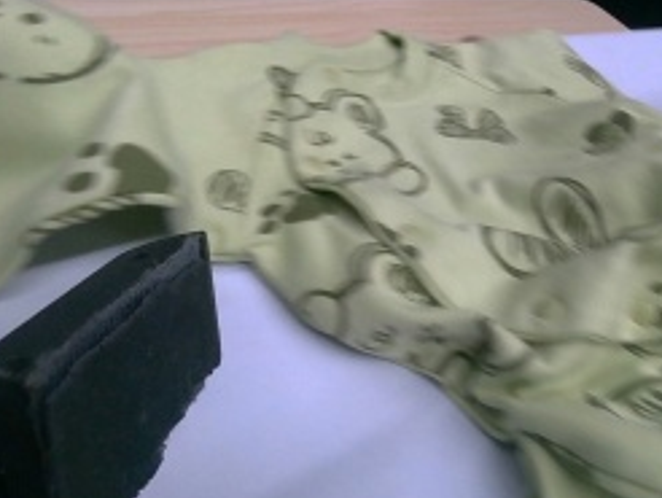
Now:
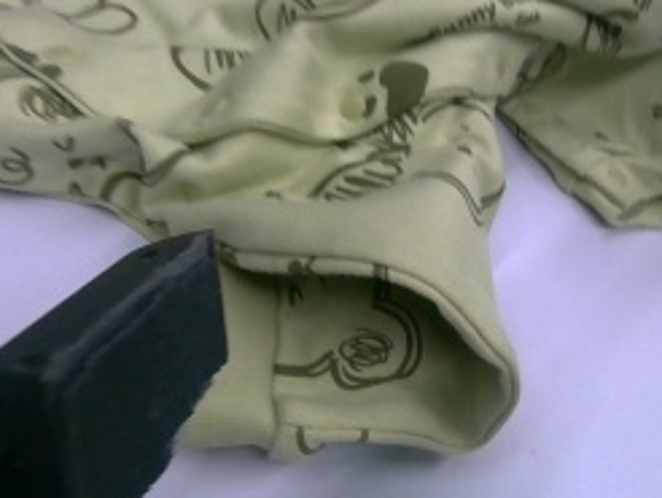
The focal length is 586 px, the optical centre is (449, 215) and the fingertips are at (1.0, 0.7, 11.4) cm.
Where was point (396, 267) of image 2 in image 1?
out of view
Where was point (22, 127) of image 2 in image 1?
[400, 308]
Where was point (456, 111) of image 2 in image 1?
out of view
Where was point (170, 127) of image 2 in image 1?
[505, 319]
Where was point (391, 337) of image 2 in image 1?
out of view
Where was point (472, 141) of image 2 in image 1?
out of view
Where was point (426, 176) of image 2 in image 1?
out of view
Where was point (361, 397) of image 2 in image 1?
out of view
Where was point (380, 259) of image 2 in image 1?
out of view
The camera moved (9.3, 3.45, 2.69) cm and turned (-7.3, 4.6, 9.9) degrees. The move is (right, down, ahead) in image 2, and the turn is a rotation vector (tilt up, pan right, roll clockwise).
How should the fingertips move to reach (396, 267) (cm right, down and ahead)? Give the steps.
In image 1: out of view, so can't triangulate
Estimated depth ≈ 13.7 cm
Right of the camera = (x - centre x) × depth / focal length = (396 - 449) × 13.7 / 586 = -1.2 cm
Down from the camera = (y - centre y) × depth / focal length = (267 - 215) × 13.7 / 586 = 1.2 cm
Offset = (right, down, depth) - fingertips = (-1.2, 1.2, 13.7) - (1.0, 0.7, 11.4) = (-2.2, 0.5, 2.3) cm
Would closing now pinch that exact spot? no
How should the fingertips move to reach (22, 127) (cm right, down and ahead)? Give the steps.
In image 1: (400, 308)
Lens distortion: small
Corrected for the turn = (400, 308) rotated by (7.3, -4.6, -9.9) degrees = (364, 244)
Parallax in x = 364 - 22 = 342 px
Pixels from centre = 364 - 449 = -85 px
Depth = (focal length × move right - pixels from centre × move ahead) / parallax = (586 × 9.3 - (-85) × 2.69) / 342 = (5449.8 - (-228.65)) / 342 = 5678.45 / 342 = 16.6 cm
Right of the camera = (x - centre x) × depth / focal length = (22 - 449) × 16.6 / 586 = -12.1 cm
Down from the camera = (y - centre y) × depth / focal length = (127 - 215) × 16.6 / 586 = -2.5 cm
Offset = (right, down, depth) - fingertips = (-12.1, -2.5, 16.6) - (1.0, 0.7, 11.4) = (-13.1, -3.2, 5.2) cm
Would closing now pinch that exact spot? no
